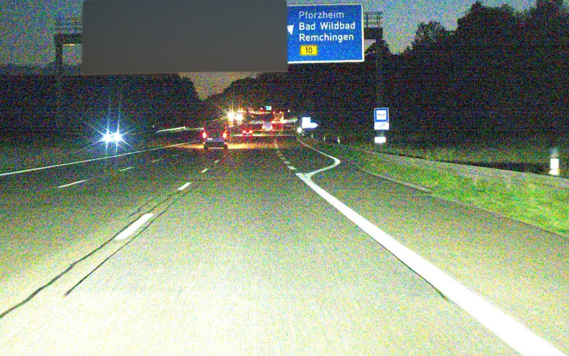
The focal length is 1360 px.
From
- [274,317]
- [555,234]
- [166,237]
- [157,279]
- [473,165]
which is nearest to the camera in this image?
[274,317]

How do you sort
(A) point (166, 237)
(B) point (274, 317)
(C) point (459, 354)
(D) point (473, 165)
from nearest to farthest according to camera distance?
(C) point (459, 354)
(B) point (274, 317)
(A) point (166, 237)
(D) point (473, 165)

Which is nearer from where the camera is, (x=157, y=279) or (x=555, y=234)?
(x=157, y=279)

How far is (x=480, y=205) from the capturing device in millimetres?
27813

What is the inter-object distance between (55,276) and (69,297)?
1.74 meters

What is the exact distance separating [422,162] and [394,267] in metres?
33.7

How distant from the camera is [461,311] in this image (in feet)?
38.1

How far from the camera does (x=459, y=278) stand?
46.3 ft

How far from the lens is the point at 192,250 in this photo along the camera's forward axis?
1712 centimetres

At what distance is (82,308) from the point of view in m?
11.3

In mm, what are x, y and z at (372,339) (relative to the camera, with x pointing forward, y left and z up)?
(9863, -636, -1165)

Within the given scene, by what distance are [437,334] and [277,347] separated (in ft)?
4.59

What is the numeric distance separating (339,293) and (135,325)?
2.93m

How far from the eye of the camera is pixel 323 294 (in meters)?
12.6

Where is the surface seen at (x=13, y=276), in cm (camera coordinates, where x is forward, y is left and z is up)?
(1366, 274, -99)

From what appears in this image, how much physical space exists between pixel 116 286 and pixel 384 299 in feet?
8.47

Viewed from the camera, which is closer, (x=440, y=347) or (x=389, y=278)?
(x=440, y=347)

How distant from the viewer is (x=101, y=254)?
53.6ft

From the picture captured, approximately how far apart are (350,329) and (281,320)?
0.68m

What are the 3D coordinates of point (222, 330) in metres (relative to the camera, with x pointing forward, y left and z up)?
(10.27, 0.47, -1.14)

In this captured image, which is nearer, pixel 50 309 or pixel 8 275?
pixel 50 309

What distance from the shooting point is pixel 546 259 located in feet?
54.2

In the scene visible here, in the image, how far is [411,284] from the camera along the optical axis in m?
13.5
